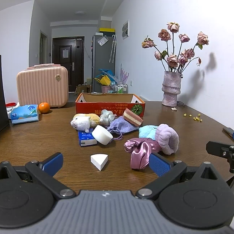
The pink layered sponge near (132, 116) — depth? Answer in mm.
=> Roughly 492 mm
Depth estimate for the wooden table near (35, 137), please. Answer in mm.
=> Roughly 412 mm
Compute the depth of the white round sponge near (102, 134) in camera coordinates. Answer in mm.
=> Roughly 380 mm
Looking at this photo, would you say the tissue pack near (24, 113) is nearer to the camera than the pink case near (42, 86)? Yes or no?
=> Yes
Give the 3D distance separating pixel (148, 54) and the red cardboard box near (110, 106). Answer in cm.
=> Roughly 128.0 cm
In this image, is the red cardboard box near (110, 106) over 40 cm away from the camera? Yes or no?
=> Yes
